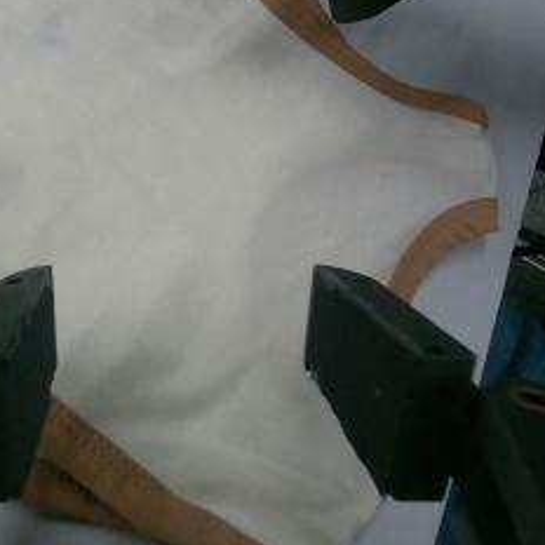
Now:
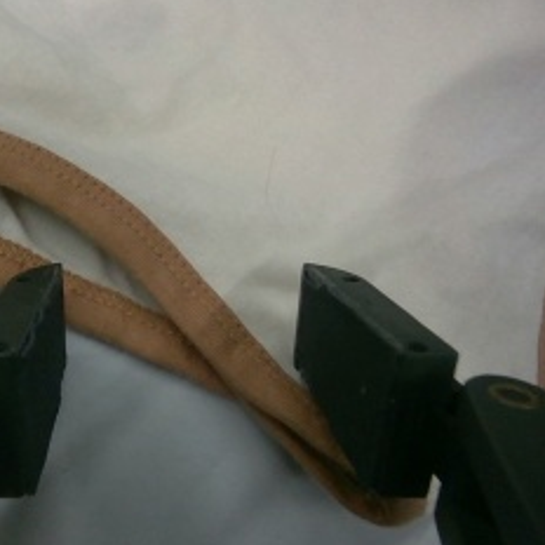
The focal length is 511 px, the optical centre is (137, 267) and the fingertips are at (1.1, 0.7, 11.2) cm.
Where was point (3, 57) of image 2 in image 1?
out of view
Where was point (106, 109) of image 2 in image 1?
out of view
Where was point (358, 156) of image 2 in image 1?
[208, 274]
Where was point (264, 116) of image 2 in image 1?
[122, 253]
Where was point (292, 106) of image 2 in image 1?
[146, 239]
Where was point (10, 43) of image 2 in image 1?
out of view
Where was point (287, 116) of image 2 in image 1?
[143, 249]
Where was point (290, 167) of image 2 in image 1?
[151, 298]
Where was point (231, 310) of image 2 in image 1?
[118, 446]
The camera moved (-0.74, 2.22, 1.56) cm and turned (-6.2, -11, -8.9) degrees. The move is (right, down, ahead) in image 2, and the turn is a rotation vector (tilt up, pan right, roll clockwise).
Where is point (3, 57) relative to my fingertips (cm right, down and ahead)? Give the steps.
In image 1: out of view, so can't triangulate
Estimated depth: about 12.7 cm
Right of the camera = (x - centre x) * depth / focal length = (3 - 137) * 12.7 / 511 = -3.3 cm
Down from the camera = (y - centre y) * depth / focal length = (57 - 267) * 12.7 / 511 = -5.2 cm
Offset = (right, down, depth) - fingertips = (-3.3, -5.2, 12.7) - (1.1, 0.7, 11.2) = (-4.4, -5.9, 1.5) cm
Between the fingers? no
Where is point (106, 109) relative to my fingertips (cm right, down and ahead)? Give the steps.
In image 1: out of view, so can't triangulate
Estimated depth: about 13.0 cm
Right of the camera = (x - centre x) * depth / focal length = (106 - 137) * 13.0 / 511 = -0.8 cm
Down from the camera = (y - centre y) * depth / focal length = (109 - 267) * 13.0 / 511 = -4.0 cm
Offset = (right, down, depth) - fingertips = (-0.8, -4.0, 13.0) - (1.1, 0.7, 11.2) = (-1.9, -4.7, 1.8) cm
Between the fingers? no
